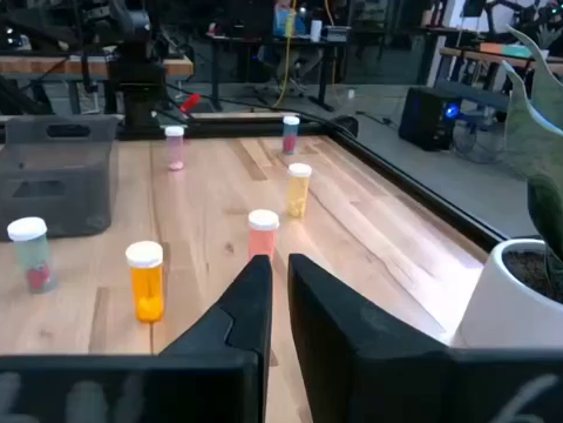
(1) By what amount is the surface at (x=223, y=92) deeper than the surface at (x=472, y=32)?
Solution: approximately 1.17m
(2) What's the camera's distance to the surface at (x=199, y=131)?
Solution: approximately 0.71m
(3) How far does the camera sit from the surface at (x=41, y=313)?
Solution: approximately 0.29m
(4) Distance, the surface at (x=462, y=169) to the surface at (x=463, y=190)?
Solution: approximately 0.45m
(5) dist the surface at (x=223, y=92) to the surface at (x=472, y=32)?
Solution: approximately 2.79m
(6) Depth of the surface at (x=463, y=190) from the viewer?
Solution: approximately 2.83m
